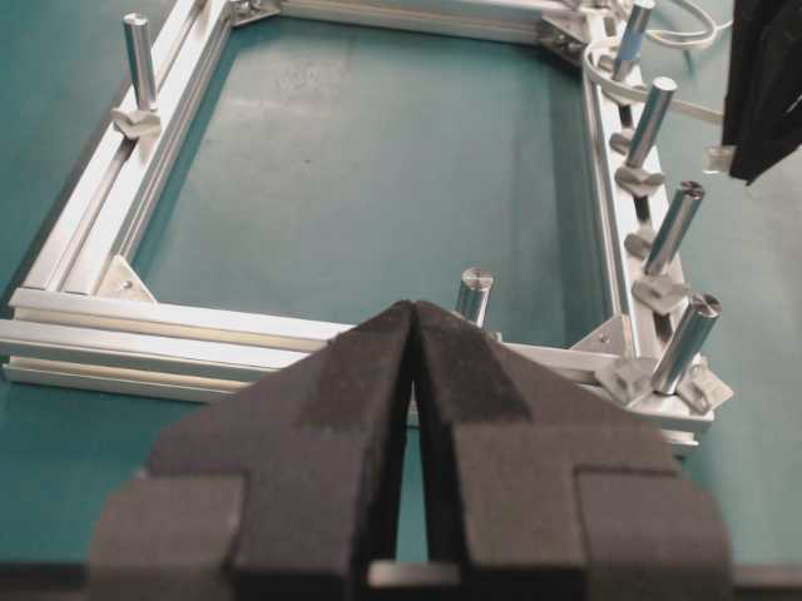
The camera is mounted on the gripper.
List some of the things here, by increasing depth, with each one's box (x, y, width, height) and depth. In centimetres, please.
silver metal rod: [652, 294, 70, 100]; 31.1 cm
silver metal rod: [455, 267, 39, 60]; 31.3 cm
silver aluminum frame: [0, 0, 714, 455]; 35.0 cm
silver metal rod: [644, 182, 62, 93]; 35.8 cm
silver metal rod: [627, 78, 50, 90]; 41.0 cm
silver metal rod: [123, 14, 35, 96]; 41.9 cm
silver metal rod: [613, 0, 41, 81]; 49.6 cm

